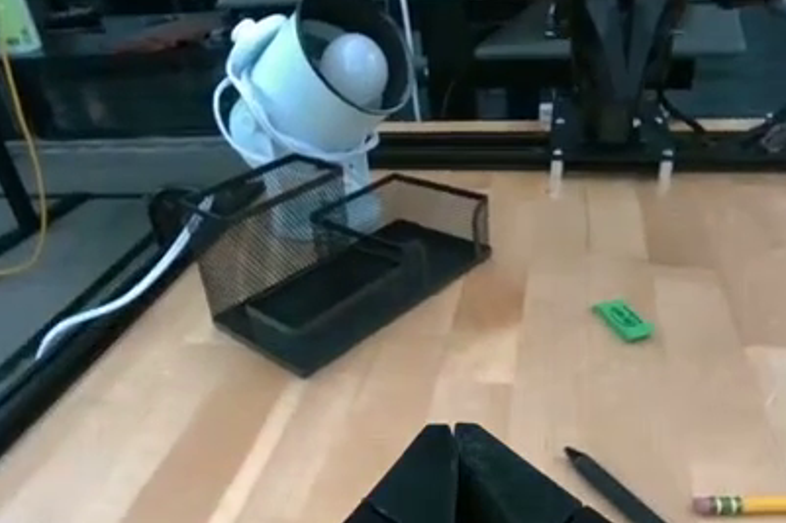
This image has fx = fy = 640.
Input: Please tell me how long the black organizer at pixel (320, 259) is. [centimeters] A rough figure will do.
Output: It comes to about 22 cm.
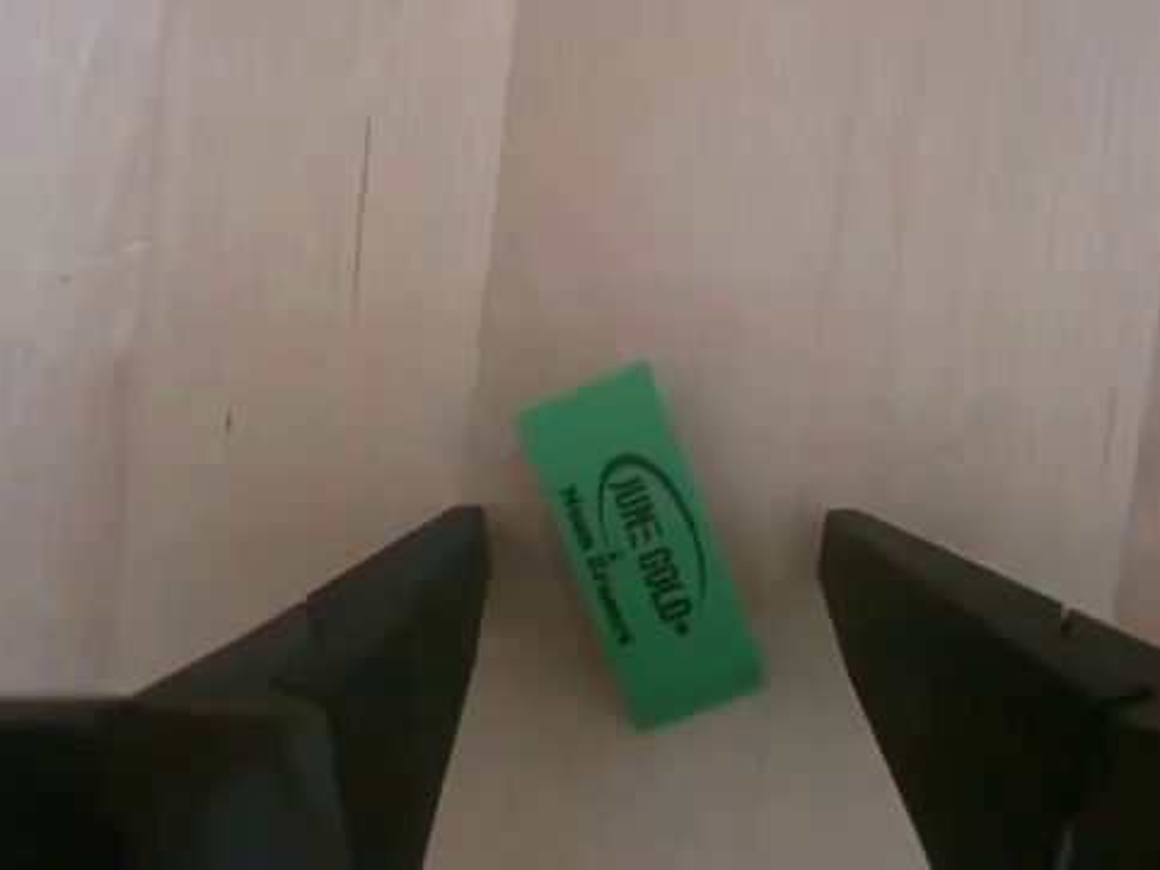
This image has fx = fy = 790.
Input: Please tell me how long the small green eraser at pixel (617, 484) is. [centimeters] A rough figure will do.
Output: It comes to about 4 cm.
